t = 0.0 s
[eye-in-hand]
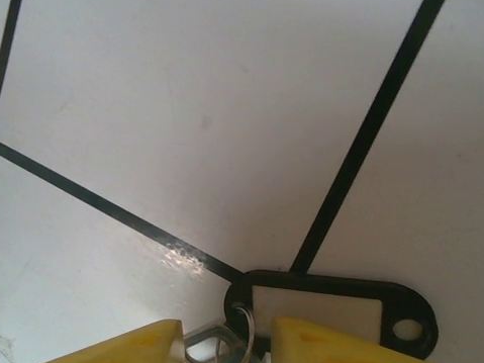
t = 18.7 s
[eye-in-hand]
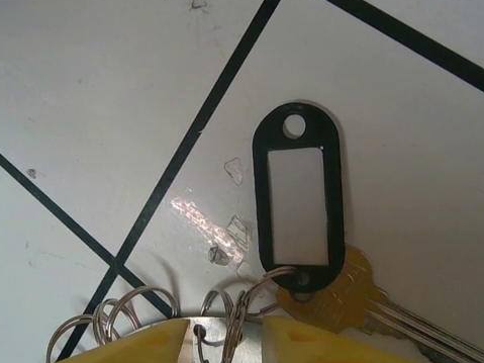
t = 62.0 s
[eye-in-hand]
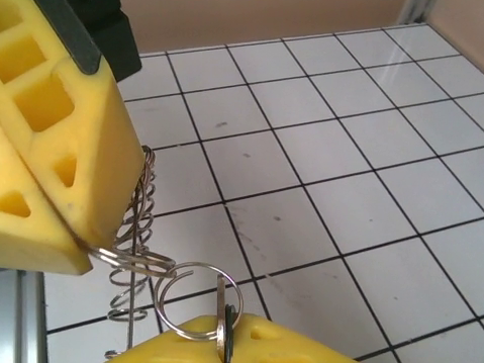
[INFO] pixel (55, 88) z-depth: 8 centimetres
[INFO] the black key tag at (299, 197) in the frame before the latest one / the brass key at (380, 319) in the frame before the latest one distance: 4 centimetres
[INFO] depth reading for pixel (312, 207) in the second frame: 10 centimetres
